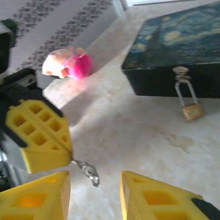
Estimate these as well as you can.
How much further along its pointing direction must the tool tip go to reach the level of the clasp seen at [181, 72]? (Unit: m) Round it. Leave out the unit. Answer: 0.24
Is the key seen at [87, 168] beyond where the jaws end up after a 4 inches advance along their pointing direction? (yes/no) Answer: No
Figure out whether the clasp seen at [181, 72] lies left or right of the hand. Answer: right
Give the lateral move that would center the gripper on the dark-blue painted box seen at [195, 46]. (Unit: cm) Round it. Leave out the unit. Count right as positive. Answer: +17
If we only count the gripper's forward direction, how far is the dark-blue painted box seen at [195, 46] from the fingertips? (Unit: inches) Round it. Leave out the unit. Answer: 10
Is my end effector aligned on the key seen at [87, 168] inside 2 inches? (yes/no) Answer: Yes
